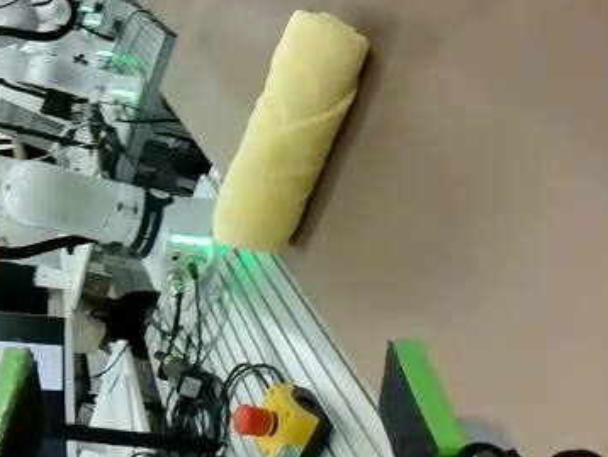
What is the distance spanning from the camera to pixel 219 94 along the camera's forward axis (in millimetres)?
862

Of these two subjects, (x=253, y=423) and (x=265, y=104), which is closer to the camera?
(x=265, y=104)

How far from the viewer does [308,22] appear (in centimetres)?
51.7

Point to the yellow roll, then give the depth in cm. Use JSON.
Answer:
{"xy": [292, 126], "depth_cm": 52.2}

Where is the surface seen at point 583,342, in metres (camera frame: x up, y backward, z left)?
(-0.061, -0.305, -0.151)

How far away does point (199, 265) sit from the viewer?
1086mm

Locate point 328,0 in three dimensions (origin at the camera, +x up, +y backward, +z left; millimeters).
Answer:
(243, -633, -31)

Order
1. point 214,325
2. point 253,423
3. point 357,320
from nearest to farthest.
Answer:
point 357,320
point 253,423
point 214,325

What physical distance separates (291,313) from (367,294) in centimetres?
38.2

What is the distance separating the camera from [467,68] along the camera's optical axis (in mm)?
426

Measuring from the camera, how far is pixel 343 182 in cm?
53.8

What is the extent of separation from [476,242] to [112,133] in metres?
2.028

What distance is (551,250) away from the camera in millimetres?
336

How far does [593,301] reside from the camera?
30.5 centimetres

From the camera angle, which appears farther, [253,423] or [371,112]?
[253,423]

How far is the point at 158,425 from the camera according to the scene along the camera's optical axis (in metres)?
1.145

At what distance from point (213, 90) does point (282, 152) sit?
409 mm

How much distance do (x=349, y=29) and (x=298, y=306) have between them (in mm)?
427
